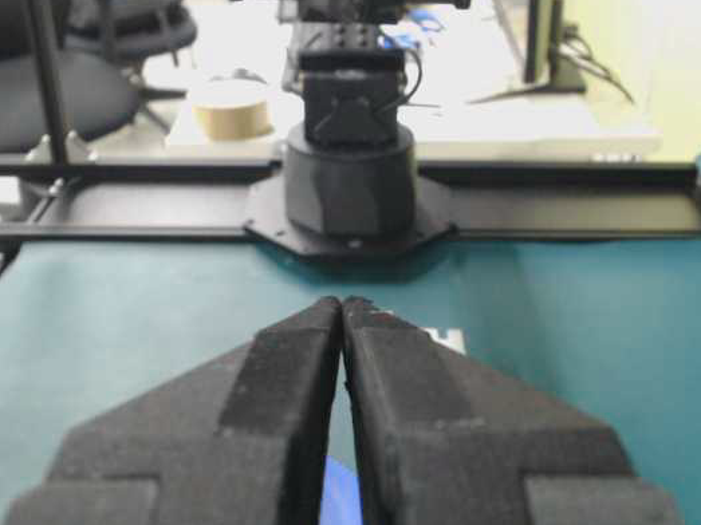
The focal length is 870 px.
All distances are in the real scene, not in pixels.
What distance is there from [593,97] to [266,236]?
0.70 m

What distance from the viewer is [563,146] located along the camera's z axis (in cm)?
106.7

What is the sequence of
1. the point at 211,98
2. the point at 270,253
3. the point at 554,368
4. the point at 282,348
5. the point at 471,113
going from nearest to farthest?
1. the point at 282,348
2. the point at 554,368
3. the point at 270,253
4. the point at 211,98
5. the point at 471,113

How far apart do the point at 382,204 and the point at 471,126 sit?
473mm

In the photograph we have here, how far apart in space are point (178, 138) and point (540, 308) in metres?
0.57

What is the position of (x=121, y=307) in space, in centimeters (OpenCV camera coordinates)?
(-16.3, 3.2, 62.0)

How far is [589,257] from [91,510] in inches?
25.15

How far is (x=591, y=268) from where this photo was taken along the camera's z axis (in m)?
0.67

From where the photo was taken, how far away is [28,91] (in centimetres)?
206.1

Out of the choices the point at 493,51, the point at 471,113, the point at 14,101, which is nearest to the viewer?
the point at 471,113

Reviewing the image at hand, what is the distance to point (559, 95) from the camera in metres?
1.20

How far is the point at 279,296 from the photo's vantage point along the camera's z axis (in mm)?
631

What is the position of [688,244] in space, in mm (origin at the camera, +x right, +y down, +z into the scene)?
(273, -15, 702)

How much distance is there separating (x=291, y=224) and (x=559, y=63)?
0.77 meters

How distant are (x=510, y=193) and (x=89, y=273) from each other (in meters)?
0.36

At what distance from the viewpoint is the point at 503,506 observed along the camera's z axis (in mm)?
79

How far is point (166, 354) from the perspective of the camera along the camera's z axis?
56.9 cm

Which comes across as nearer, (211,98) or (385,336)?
(385,336)

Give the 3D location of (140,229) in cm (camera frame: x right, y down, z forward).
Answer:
(-17.3, -2.7, 71.8)

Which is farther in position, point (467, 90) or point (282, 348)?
point (467, 90)

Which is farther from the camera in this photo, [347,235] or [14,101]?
[14,101]

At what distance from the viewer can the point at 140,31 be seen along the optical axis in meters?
2.92

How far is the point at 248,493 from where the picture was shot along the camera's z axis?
0.269ft
